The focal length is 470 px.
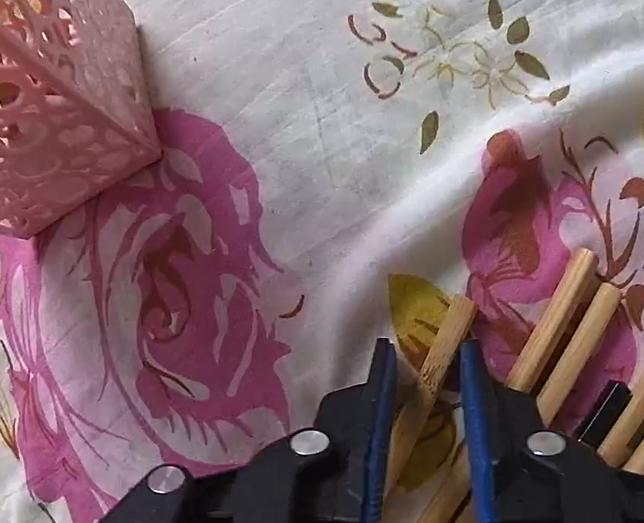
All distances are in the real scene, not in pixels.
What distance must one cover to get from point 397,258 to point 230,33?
9.9 cm

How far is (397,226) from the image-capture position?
0.434ft

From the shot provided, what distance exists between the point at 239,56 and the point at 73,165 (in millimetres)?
66

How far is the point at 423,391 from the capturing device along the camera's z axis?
0.418 ft

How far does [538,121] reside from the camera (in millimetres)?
120

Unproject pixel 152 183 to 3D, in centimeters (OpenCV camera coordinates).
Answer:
(-5.8, -2.5, 14.9)

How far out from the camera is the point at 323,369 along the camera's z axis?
0.438 ft

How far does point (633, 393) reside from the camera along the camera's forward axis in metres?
0.115

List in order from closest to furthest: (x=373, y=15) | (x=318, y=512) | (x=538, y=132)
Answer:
(x=318, y=512) → (x=538, y=132) → (x=373, y=15)

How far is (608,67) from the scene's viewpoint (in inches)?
4.88

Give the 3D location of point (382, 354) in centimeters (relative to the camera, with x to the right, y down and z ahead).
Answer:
(1.4, 2.3, 11.3)

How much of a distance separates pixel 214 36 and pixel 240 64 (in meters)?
0.018

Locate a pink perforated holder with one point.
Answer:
(0, 86)

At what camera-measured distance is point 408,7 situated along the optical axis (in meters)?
0.141

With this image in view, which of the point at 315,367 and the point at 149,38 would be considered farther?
the point at 149,38

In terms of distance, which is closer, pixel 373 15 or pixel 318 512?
pixel 318 512

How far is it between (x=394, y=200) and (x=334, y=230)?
0.020 meters

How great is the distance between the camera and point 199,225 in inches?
5.71
